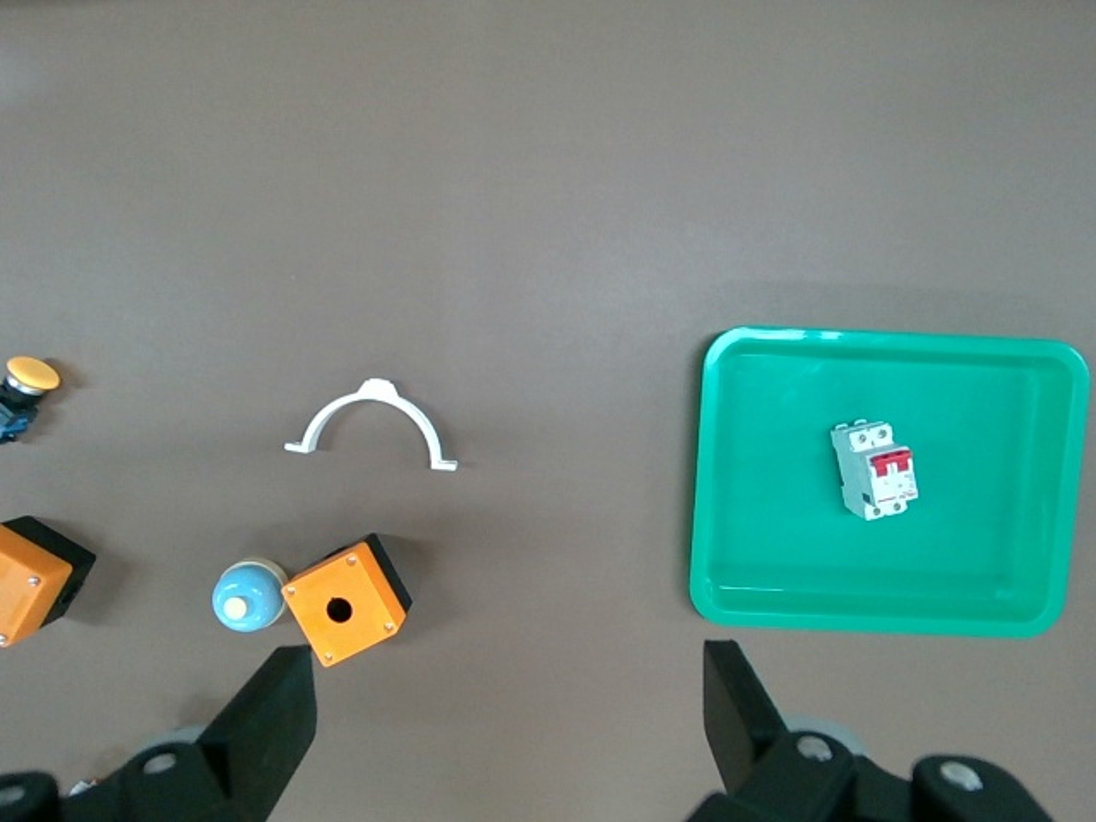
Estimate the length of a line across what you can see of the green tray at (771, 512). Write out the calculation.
Actual size: about 26.2 cm
Opposite edges: (881, 630), (897, 332)
Size in pixels = sqrt((897 - 881)^2 + (630 - 332)^2) = 298 px
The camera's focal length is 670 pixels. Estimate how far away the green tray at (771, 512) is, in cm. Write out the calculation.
Depth = focal length * actual size / size in pixels = 670 * 26.2 / 298 = 58.9 cm
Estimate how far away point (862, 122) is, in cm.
57.0
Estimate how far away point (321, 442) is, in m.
0.600
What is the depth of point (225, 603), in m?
0.571
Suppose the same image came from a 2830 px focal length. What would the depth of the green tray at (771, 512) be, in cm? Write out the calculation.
Depth = focal length * actual size / size in pixels = 2830 * 26.2 / 298 = 248.8 cm
